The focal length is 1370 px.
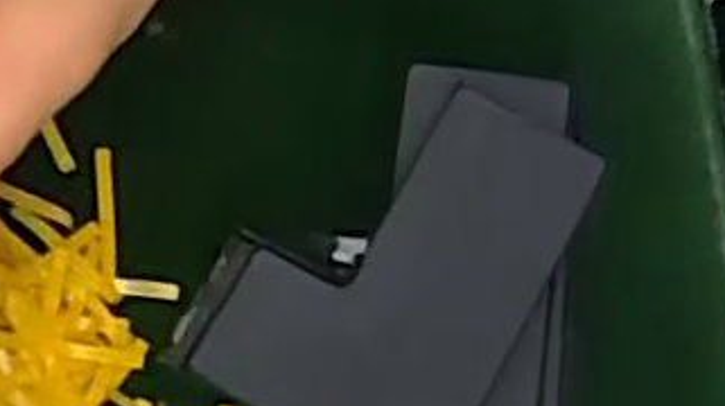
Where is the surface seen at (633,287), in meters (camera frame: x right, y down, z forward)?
(0.062, 0.019, 0.309)

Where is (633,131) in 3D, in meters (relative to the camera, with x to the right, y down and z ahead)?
(0.061, -0.016, 0.307)

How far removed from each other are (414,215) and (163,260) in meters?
0.063

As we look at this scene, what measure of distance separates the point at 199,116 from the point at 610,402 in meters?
0.112

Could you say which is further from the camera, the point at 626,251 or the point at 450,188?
the point at 626,251

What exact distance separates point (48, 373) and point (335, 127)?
82 millimetres

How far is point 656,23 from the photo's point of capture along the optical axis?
0.310 metres

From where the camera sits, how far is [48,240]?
29.8 centimetres

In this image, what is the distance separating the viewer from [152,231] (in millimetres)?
303

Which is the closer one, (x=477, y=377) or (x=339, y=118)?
(x=477, y=377)

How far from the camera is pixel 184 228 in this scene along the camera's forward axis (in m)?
0.303

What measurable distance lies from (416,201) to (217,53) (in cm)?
6.5

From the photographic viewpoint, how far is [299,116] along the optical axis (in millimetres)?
309

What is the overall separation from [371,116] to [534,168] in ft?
0.170

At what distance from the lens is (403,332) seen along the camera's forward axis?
0.265m

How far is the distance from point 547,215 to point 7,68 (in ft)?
0.348

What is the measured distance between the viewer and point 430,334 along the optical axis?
0.868ft

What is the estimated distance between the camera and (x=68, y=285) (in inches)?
11.64

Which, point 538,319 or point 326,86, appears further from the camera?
point 326,86

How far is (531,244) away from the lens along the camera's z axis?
267mm

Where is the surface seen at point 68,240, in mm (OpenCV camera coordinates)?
(-64, 8, 299)
